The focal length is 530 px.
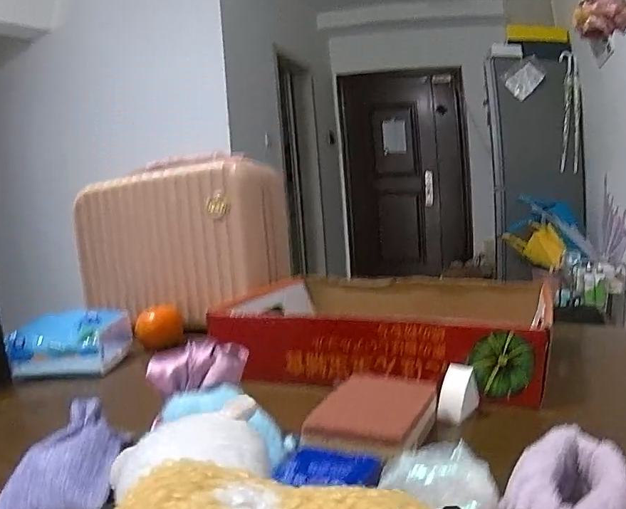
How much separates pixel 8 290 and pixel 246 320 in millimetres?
3927

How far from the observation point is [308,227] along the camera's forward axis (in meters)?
4.240

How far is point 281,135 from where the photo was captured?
147.99 inches

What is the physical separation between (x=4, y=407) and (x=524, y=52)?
3223mm

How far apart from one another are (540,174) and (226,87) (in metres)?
1.859

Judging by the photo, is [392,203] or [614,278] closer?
[614,278]

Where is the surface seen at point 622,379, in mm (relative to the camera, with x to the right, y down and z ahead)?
(314, 106, 460)

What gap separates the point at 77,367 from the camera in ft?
1.847

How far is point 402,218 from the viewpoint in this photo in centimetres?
495.6

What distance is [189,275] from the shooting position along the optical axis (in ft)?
2.332

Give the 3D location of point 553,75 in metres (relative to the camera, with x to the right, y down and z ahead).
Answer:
(1.392, -1.130, 2.799)

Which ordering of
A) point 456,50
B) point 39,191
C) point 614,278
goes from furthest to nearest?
point 456,50 > point 39,191 > point 614,278

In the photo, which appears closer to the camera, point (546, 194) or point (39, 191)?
point (546, 194)

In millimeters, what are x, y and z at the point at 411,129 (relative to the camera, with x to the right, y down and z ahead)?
(915, -1201, 4835)

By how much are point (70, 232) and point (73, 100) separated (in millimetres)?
925

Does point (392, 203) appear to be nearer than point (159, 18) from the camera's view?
No

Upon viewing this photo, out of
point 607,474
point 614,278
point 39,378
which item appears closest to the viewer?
point 607,474

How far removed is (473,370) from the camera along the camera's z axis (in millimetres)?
417

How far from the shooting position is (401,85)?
479.7cm

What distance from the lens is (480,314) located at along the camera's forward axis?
2.060 ft

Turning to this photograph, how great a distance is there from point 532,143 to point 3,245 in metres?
3.752

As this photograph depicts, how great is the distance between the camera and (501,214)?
9.917 ft

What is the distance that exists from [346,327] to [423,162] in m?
4.590
